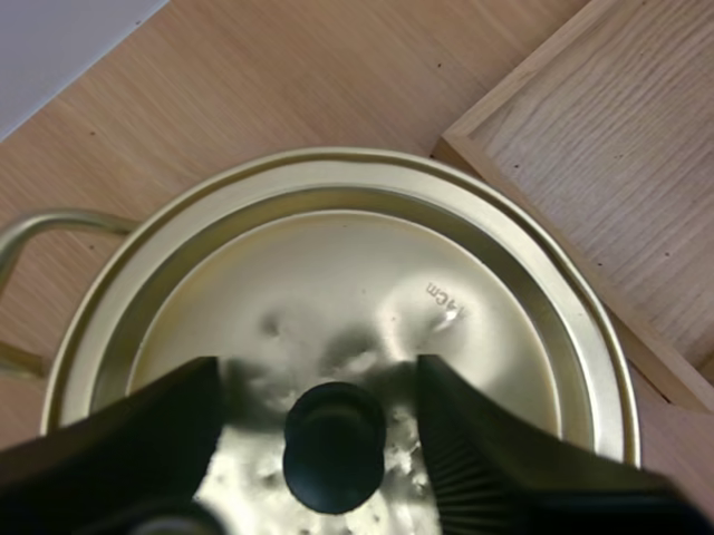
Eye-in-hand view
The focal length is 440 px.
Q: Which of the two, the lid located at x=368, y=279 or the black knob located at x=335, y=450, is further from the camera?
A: the lid
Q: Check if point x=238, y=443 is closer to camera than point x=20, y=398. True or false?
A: true
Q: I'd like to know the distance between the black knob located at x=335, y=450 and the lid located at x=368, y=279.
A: 5.1 centimeters
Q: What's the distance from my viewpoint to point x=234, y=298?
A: 13.2 centimeters
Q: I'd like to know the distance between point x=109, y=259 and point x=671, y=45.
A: 25.6 centimeters
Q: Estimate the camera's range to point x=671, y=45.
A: 20.5 centimeters
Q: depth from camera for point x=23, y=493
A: 6.0 centimeters
